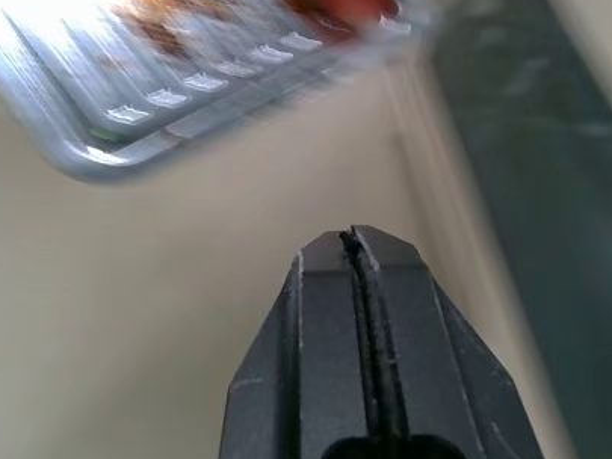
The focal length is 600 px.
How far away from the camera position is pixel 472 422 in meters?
0.06

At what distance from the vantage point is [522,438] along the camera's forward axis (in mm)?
61

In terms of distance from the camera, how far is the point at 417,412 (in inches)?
2.40

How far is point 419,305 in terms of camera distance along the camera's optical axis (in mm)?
72

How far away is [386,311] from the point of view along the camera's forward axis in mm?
71

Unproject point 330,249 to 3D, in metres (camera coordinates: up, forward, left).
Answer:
(-0.003, 0.085, -0.003)

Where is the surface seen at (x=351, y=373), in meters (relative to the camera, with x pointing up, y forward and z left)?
(-0.015, 0.064, -0.005)

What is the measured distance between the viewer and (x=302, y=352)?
0.07 m

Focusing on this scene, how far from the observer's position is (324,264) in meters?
0.08

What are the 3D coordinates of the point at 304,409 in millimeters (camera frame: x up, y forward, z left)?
(-18, 61, 0)

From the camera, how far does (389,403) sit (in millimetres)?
63

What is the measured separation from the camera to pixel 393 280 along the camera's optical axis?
0.246 ft
